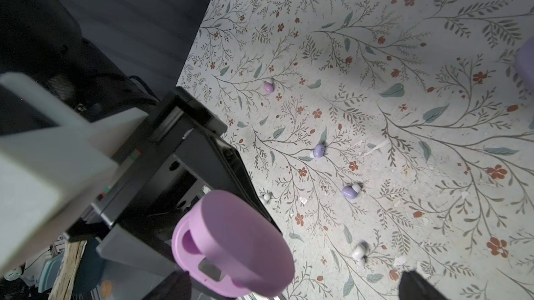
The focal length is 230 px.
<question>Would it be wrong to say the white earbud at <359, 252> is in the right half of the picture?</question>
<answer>no</answer>
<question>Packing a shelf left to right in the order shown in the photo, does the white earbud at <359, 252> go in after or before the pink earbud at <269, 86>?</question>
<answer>after</answer>
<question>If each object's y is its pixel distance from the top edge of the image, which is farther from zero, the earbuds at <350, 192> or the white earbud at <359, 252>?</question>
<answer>the white earbud</answer>
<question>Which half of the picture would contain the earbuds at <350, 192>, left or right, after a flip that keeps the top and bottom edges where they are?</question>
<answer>left</answer>
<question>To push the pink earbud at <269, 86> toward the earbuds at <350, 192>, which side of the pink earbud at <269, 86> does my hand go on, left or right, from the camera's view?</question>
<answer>left</answer>
